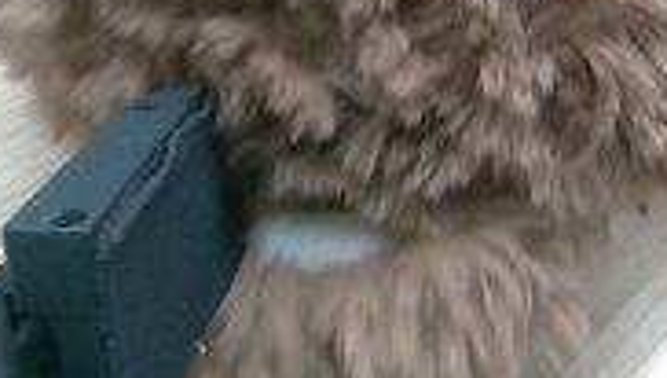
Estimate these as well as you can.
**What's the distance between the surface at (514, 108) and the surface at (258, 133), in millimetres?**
32 millimetres

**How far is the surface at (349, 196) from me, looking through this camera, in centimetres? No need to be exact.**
10 centimetres

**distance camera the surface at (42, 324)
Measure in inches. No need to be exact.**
3 inches

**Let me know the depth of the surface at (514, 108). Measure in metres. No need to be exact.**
0.09 metres

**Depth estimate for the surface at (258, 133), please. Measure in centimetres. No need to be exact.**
10 centimetres

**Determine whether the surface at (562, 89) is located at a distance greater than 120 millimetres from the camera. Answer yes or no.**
no

